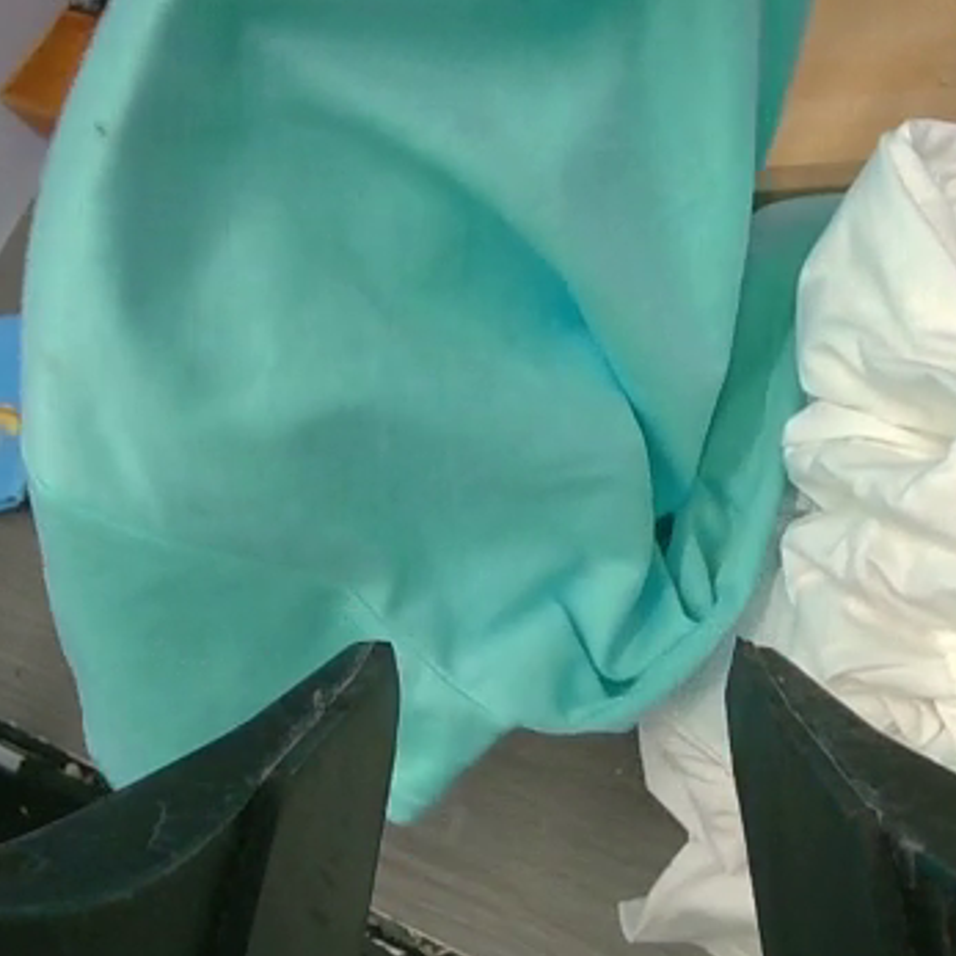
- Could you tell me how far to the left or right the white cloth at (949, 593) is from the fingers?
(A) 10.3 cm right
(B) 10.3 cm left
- (A) 10.3 cm right
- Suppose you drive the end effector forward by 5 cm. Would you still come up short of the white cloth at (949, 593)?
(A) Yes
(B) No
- (A) Yes
